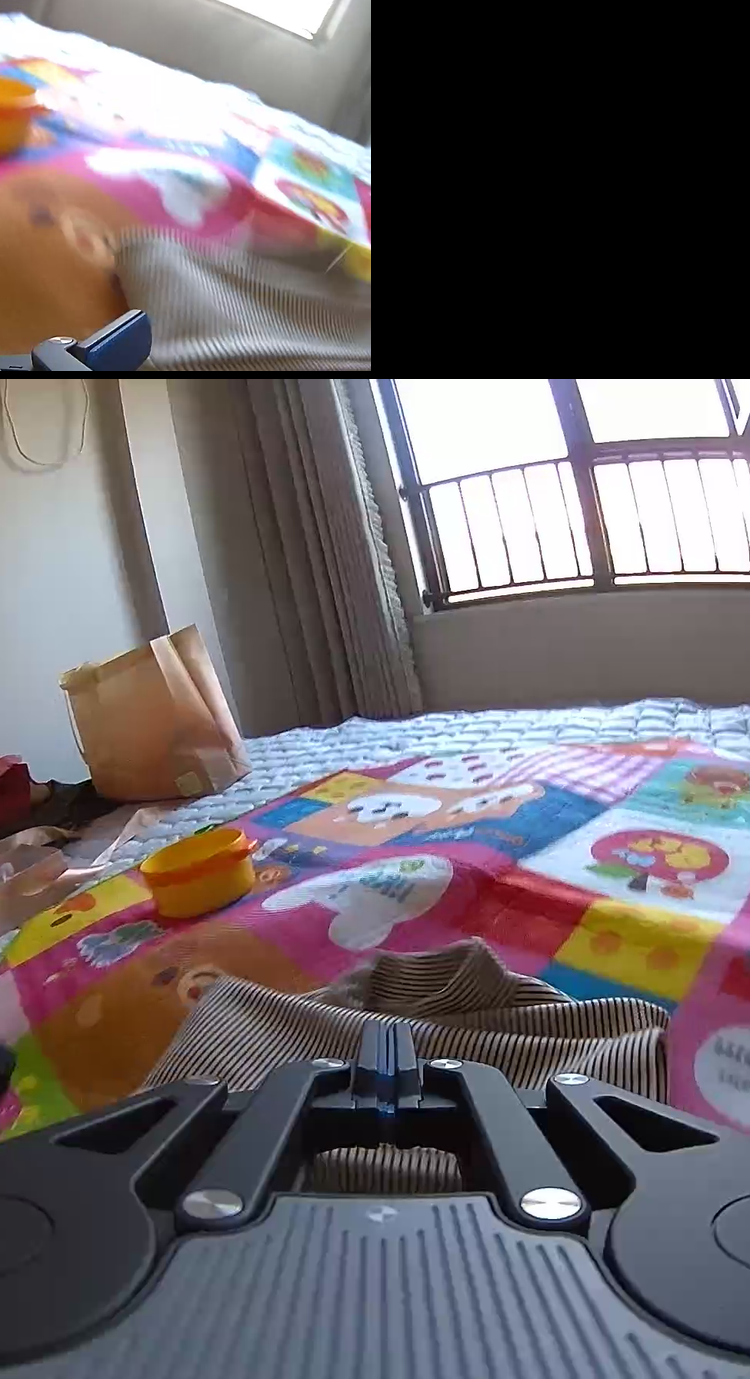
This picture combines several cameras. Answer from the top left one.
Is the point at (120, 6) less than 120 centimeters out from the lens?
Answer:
no
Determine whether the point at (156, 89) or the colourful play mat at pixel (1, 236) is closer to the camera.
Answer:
the colourful play mat at pixel (1, 236)
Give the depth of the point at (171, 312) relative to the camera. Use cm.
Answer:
25.3 centimeters
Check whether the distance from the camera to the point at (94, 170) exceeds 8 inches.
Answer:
yes
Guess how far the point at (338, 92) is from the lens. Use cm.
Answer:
237.7 centimeters
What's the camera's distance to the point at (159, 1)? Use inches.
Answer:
84.9 inches
